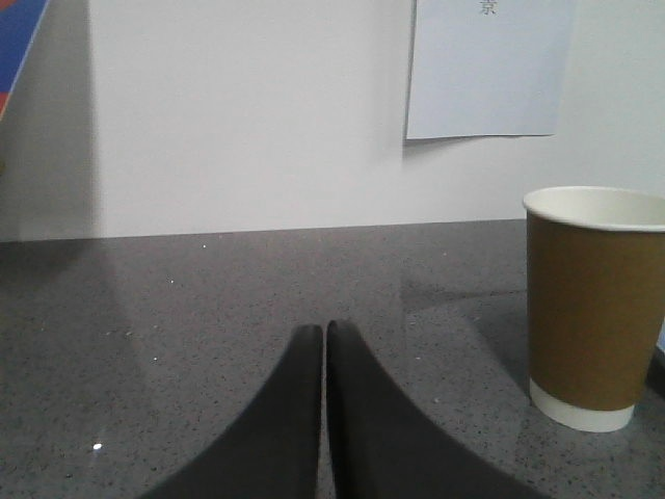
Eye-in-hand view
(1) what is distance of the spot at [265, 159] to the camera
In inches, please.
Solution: 24.8 inches.
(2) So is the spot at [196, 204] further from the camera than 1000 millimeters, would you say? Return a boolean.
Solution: False
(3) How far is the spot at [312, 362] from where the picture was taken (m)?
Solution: 0.096 meters.
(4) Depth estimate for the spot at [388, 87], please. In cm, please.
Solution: 61.6 centimeters.
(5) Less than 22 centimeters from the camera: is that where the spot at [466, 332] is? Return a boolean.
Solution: False
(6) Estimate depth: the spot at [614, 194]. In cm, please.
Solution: 31.9 centimeters.
